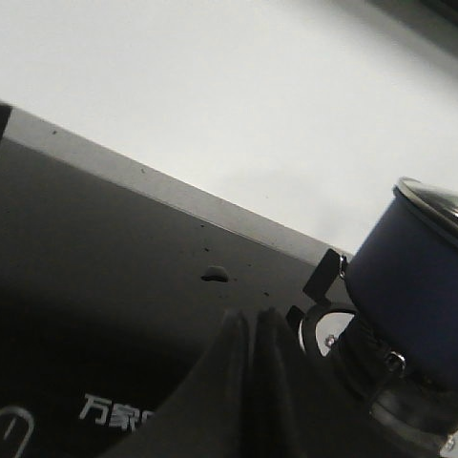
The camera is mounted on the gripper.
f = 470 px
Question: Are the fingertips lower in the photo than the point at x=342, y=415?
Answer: No.

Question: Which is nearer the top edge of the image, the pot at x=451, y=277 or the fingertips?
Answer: The pot at x=451, y=277 is closer to the top edge than the fingertips.

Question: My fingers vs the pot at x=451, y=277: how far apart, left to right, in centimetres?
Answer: It's 12.2 centimetres to the right.

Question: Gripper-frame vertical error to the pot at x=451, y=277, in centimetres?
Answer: You'd move 6.6 centimetres down.

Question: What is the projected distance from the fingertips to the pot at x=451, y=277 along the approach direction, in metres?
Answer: Approx. 0.154 metres.

